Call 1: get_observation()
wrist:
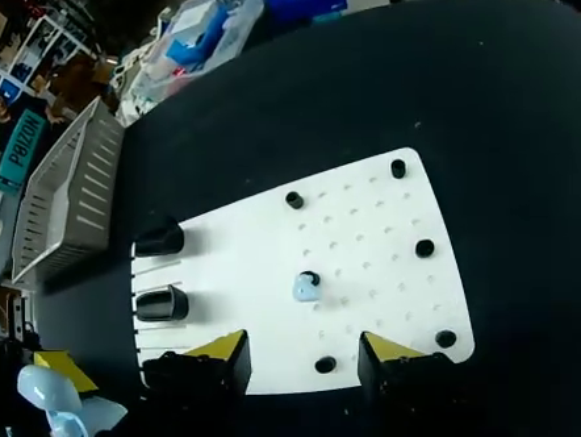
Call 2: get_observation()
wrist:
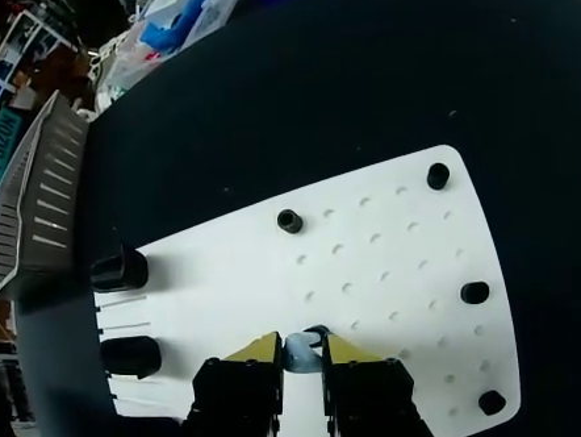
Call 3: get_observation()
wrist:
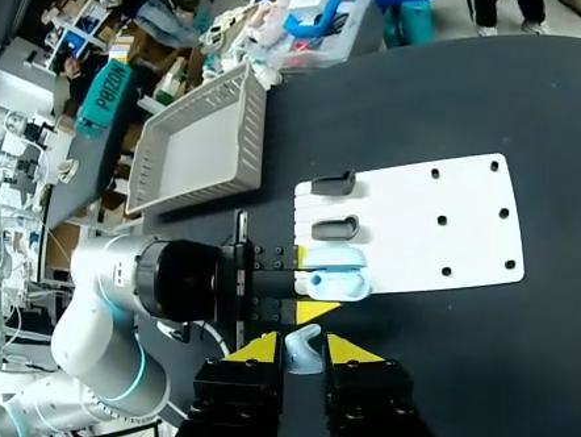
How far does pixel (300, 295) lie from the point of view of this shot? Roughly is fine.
374 mm

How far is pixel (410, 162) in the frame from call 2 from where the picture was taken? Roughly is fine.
137 mm

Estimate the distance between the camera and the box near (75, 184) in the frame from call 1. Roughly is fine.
274 mm

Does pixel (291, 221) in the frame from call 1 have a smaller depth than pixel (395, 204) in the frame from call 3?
yes

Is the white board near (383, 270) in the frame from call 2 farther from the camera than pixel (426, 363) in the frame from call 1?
yes

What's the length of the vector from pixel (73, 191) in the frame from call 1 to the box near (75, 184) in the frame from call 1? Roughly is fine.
12 mm

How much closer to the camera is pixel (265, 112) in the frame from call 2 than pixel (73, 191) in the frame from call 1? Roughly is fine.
76 mm

